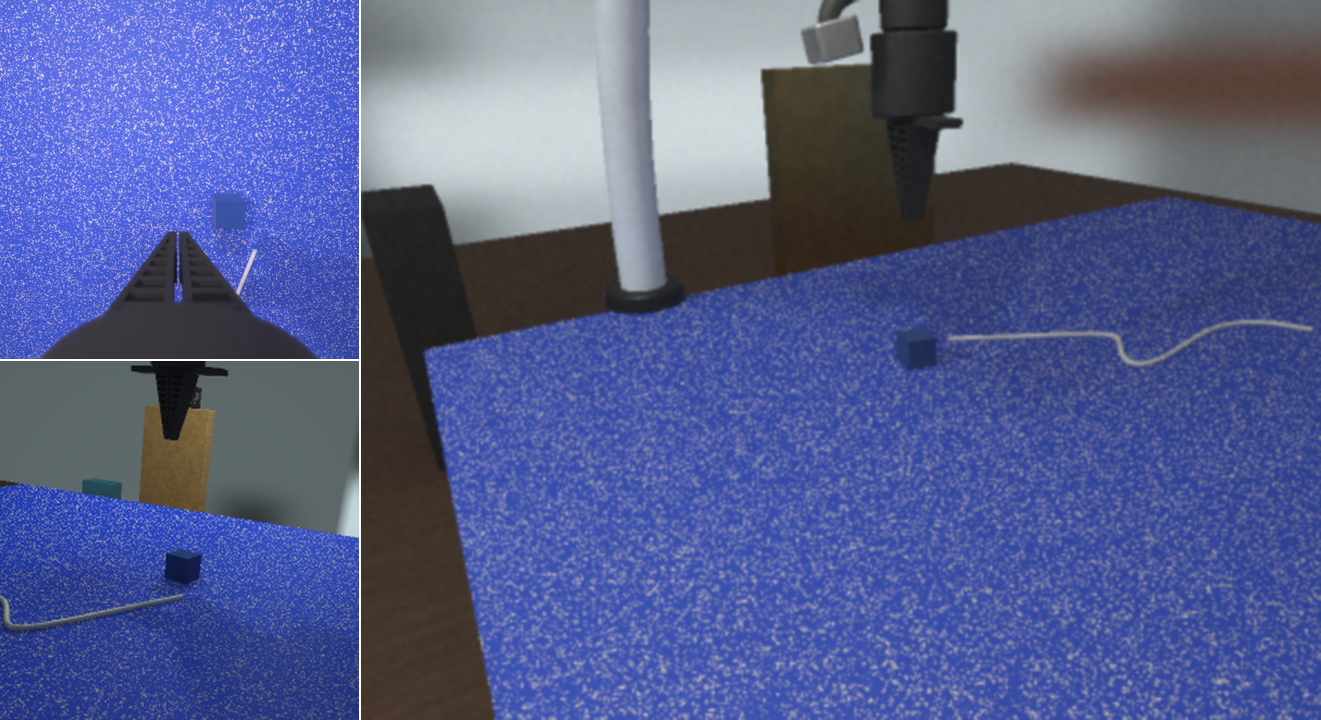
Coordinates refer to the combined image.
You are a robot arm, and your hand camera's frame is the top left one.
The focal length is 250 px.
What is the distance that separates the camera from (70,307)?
29.2cm

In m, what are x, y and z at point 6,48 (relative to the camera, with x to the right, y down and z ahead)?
(-0.166, -0.126, 0.234)

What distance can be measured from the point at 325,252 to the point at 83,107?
297 mm

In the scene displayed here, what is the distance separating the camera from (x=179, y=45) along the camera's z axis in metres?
0.233

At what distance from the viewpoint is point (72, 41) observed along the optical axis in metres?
0.233

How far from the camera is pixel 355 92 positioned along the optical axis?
0.794 ft

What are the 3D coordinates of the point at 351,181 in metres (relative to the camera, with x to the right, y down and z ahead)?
(0.175, 0.003, 0.260)

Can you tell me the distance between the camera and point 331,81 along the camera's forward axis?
24.0 cm

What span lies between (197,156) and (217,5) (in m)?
0.138

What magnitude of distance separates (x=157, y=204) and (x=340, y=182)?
0.189 meters

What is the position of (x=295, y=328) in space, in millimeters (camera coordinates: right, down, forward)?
(135, 173, 296)

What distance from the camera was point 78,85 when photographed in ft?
0.790

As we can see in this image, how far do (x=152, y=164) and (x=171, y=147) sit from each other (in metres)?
0.026

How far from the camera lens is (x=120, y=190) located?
262mm

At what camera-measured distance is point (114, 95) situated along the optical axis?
24.3cm

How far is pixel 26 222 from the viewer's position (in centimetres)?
27.0
